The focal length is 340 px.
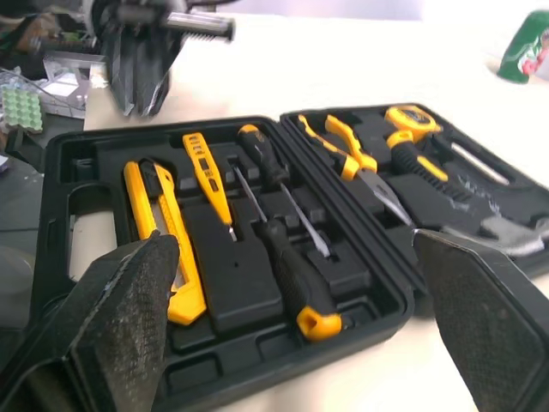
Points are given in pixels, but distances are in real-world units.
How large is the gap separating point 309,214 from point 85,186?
0.500ft

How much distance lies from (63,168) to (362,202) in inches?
8.44

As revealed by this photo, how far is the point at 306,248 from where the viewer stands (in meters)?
0.217

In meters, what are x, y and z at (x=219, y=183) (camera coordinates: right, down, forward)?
(-0.041, -0.018, 0.249)

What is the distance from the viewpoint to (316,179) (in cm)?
25.9

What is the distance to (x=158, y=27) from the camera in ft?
0.682

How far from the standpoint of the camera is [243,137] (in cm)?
30.3

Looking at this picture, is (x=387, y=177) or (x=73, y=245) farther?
(x=387, y=177)

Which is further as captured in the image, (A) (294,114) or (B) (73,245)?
(A) (294,114)

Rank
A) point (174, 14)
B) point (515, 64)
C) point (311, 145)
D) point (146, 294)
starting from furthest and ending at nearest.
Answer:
1. point (515, 64)
2. point (311, 145)
3. point (174, 14)
4. point (146, 294)

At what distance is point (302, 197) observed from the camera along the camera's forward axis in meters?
0.251

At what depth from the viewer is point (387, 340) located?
0.187 metres

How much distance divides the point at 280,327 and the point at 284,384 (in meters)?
0.028

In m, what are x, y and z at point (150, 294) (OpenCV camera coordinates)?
(-0.028, 0.020, 0.077)

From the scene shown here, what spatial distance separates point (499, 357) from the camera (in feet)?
0.208

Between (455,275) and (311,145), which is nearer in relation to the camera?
(455,275)

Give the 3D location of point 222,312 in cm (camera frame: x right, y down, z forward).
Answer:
(-2.7, 5.4, 17.3)

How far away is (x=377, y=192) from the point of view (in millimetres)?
260

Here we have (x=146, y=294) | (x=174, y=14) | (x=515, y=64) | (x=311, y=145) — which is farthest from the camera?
(x=515, y=64)

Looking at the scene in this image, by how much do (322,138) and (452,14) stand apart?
712 millimetres

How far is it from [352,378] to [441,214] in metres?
0.142

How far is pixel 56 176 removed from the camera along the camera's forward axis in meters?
0.225

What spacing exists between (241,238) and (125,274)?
0.149 meters
